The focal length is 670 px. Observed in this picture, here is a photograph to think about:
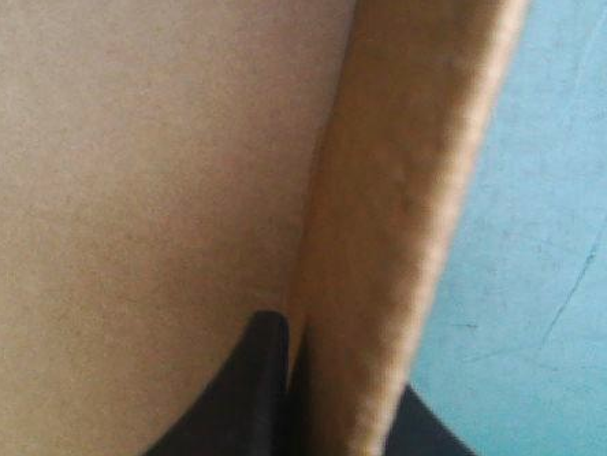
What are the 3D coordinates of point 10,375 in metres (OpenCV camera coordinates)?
(-0.075, 0.038, 0.177)

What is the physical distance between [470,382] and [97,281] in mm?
100

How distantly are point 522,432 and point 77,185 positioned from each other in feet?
0.43

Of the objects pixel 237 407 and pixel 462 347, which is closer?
pixel 237 407

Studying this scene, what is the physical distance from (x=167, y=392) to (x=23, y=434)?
0.04 metres

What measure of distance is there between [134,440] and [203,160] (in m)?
0.08

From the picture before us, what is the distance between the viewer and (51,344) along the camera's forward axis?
175 millimetres

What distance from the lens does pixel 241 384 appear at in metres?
0.09

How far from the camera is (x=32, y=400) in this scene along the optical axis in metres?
0.18

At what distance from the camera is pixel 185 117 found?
6.35 inches

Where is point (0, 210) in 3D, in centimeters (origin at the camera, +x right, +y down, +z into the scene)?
(-7.5, -0.5, 16.9)

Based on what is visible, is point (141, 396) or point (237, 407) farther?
point (141, 396)

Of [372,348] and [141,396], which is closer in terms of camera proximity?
[372,348]

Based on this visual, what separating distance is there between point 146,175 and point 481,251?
8.7 centimetres

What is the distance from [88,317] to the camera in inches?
6.80

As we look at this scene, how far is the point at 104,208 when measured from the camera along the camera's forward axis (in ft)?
0.54

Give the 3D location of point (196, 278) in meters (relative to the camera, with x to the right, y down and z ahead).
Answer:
(-0.027, 0.013, 0.169)

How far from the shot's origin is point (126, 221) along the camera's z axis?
16.6 centimetres

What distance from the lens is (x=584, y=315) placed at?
179 mm

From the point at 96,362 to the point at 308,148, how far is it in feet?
0.25

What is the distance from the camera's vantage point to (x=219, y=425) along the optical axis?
84 millimetres
